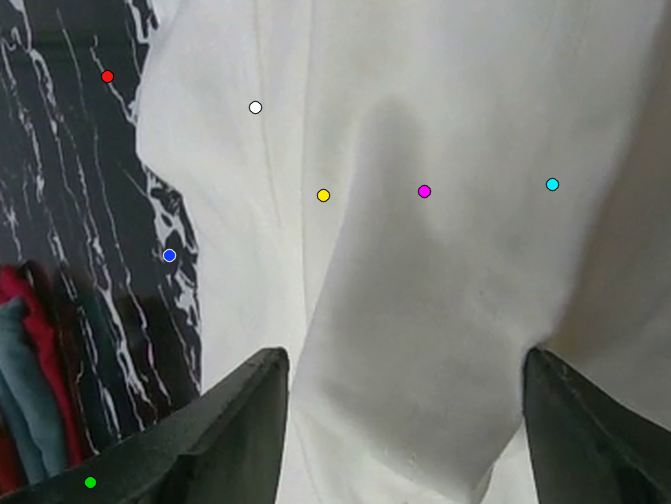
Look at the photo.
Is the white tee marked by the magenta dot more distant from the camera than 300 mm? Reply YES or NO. NO
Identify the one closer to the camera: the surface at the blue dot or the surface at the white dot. surface at the white dot
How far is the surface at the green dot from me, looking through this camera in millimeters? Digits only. 82
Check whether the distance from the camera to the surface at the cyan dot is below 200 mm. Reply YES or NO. YES
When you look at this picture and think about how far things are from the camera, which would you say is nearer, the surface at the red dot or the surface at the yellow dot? surface at the yellow dot
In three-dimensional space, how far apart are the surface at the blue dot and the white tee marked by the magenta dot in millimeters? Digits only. 191
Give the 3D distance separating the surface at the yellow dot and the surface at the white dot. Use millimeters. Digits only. 41
